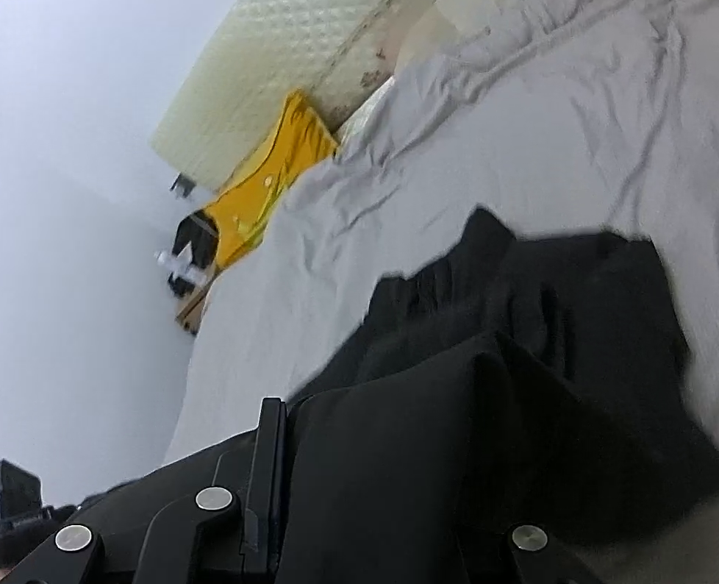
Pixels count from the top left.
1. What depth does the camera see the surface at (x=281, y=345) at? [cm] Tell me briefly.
From where the picture was taken, the surface at (x=281, y=345) is about 91.9 centimeters away.
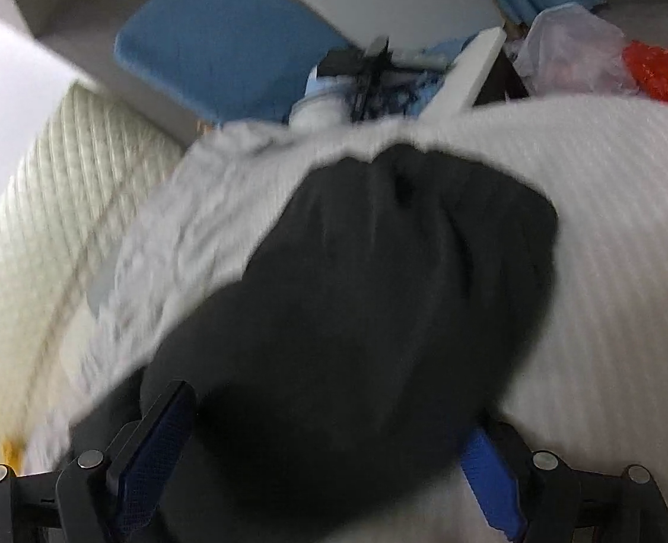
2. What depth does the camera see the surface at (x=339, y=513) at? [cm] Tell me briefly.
From where the picture was taken, the surface at (x=339, y=513) is about 9.5 centimeters away.
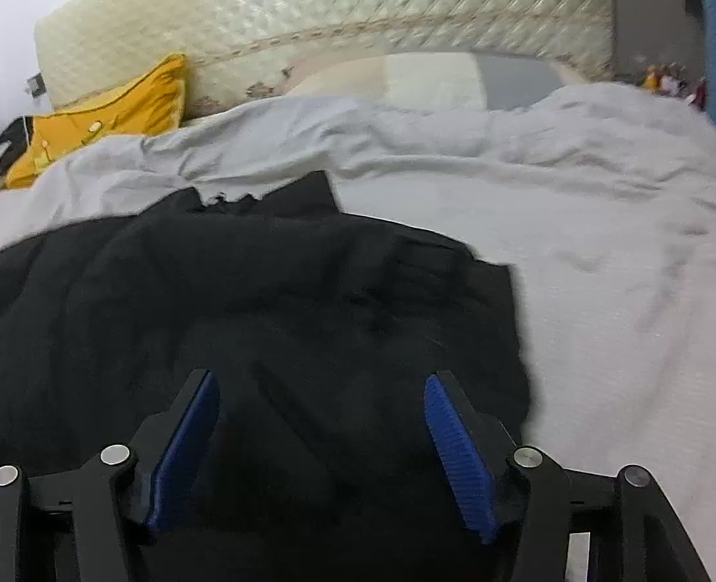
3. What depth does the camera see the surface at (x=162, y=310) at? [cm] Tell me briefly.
From where the picture was taken, the surface at (x=162, y=310) is about 17.1 centimeters away.
